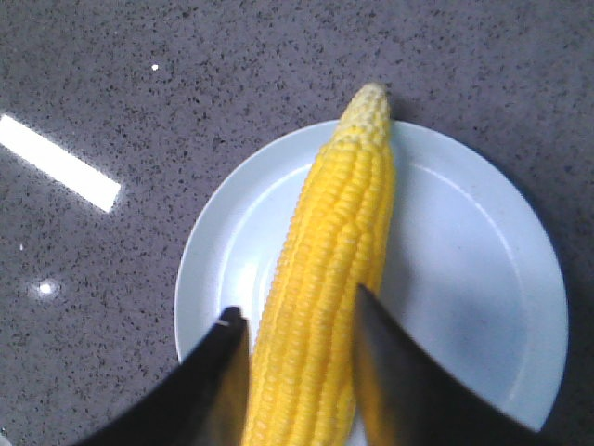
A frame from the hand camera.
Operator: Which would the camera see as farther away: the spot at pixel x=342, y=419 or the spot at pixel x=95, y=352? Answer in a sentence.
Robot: The spot at pixel x=95, y=352 sits farther back.
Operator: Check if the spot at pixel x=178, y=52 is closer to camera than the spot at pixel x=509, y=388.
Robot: no
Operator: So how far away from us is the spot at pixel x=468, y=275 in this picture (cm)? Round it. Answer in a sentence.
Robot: It's 21cm away.
